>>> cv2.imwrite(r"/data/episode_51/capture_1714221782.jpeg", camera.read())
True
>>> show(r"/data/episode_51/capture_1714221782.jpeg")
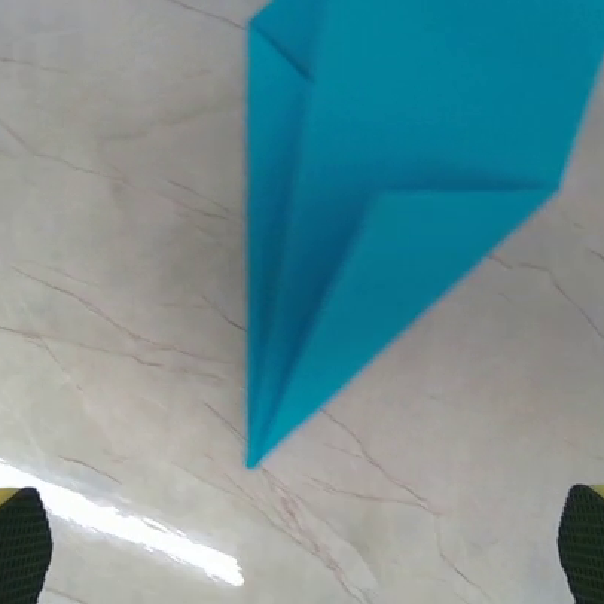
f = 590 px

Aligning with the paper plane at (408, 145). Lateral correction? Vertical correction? right 2.9 centimeters and up 3.9 centimeters
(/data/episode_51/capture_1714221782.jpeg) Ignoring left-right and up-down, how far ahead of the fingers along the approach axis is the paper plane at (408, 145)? 9.7 centimeters
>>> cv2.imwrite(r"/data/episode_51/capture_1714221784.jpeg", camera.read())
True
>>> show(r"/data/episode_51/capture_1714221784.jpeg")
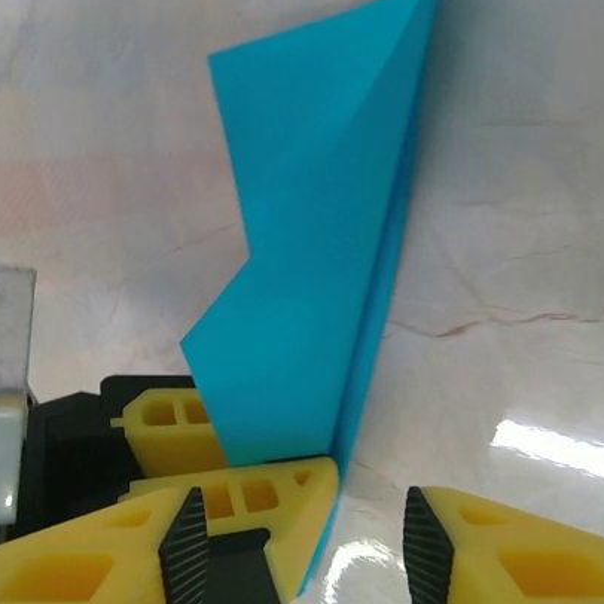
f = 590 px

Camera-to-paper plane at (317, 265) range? 14.6 centimeters
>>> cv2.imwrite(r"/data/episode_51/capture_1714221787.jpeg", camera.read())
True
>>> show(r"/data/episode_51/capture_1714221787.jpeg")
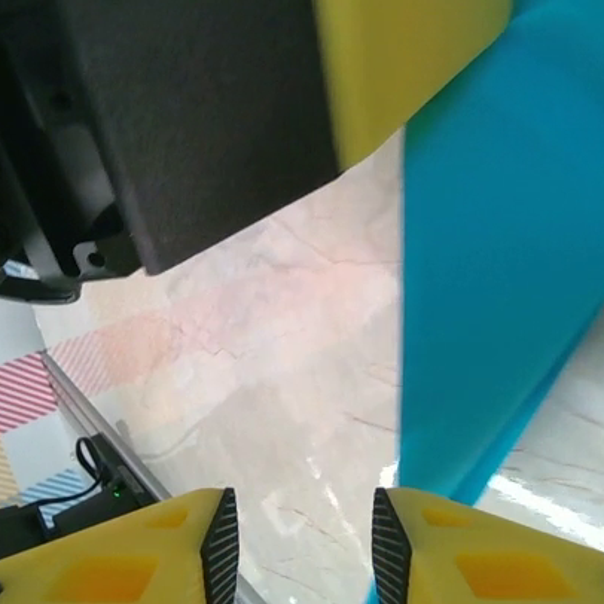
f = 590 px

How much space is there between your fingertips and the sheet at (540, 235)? 6.1 centimeters
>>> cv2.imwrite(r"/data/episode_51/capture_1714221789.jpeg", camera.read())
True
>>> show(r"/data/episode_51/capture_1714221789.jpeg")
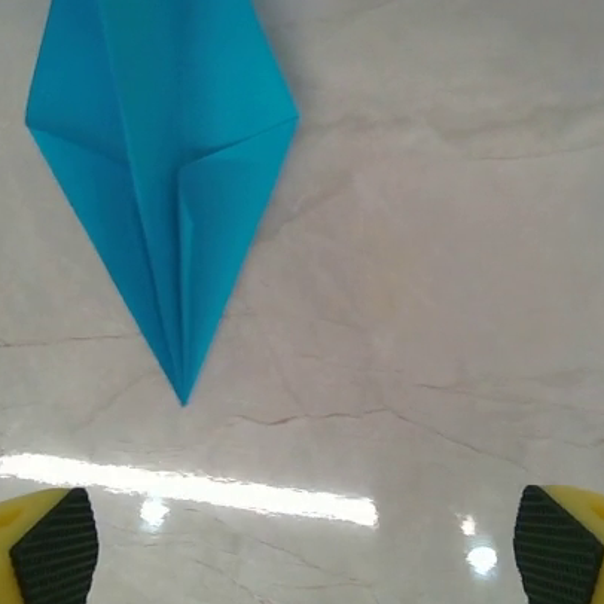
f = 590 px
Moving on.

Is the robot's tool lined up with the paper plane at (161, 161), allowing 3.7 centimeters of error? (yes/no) no
